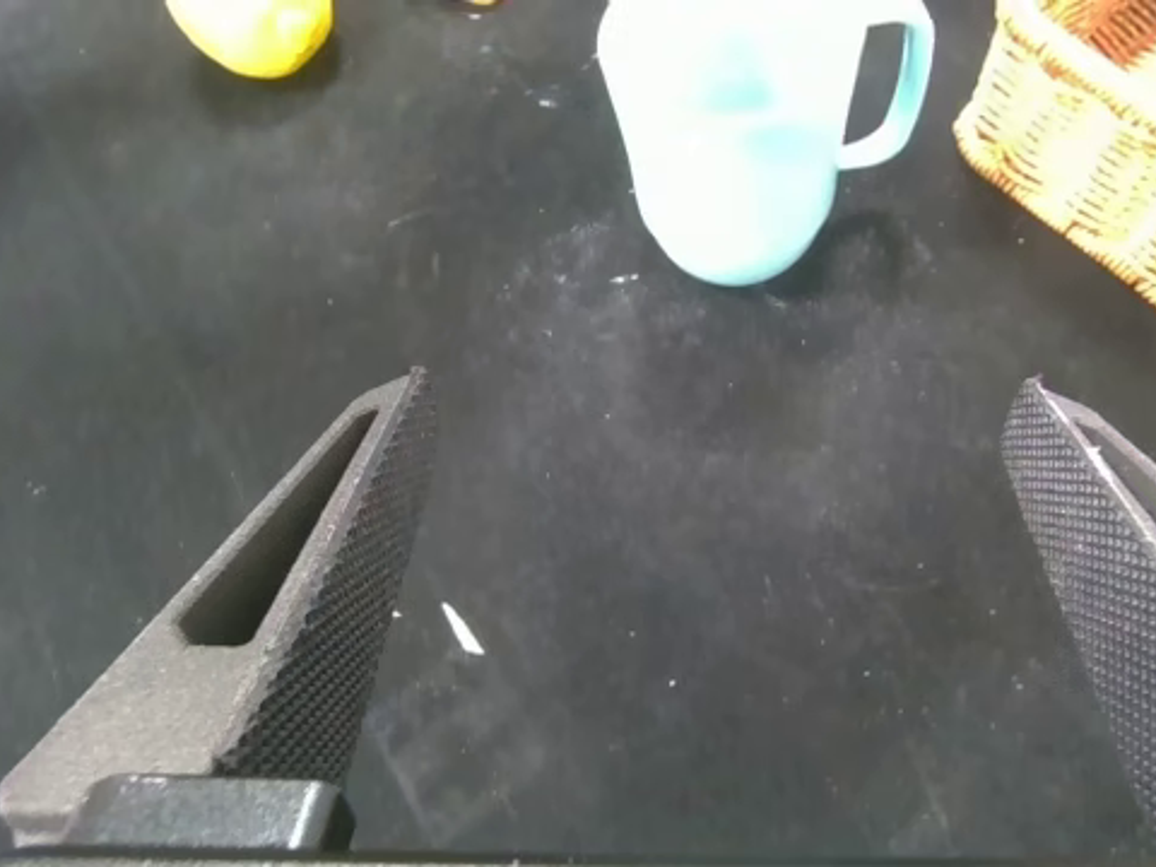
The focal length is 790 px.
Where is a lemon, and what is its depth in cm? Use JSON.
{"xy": [258, 34], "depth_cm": 35.3}
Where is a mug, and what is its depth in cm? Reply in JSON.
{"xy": [728, 71], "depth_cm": 28.1}
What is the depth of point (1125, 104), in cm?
24.6
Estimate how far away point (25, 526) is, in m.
0.301
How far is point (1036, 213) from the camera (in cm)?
30.8
